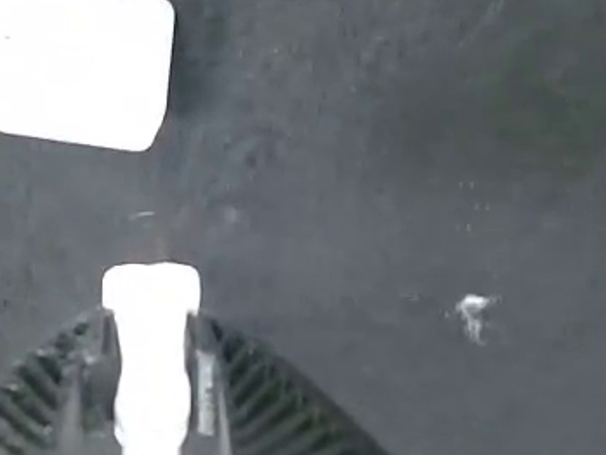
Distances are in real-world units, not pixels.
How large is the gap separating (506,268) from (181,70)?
9.7 cm

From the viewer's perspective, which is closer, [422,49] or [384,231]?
[422,49]

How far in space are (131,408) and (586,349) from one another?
0.482 ft

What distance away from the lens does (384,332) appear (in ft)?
0.717

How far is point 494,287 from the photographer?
0.701ft

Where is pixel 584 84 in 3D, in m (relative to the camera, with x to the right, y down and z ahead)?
(0.063, -0.032, 0.189)

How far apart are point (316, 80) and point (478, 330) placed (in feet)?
0.274

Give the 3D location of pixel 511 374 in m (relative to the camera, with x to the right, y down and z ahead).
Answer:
(0.057, 0.040, 0.227)

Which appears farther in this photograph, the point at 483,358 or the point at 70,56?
the point at 483,358

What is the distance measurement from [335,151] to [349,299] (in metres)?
0.043

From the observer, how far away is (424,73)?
0.185 meters

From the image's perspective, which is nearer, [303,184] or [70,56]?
[70,56]

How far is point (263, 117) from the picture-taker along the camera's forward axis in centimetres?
18.7

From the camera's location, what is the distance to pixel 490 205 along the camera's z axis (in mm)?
202

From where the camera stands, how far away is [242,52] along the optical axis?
18.0 cm

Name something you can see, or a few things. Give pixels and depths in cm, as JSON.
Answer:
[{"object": "white two-prong plug", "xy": [153, 349], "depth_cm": 12.4}, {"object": "white outlet socket", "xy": [46, 65], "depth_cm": 15.4}]

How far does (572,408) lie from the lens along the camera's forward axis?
235 millimetres

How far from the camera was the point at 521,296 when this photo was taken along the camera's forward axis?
0.215m
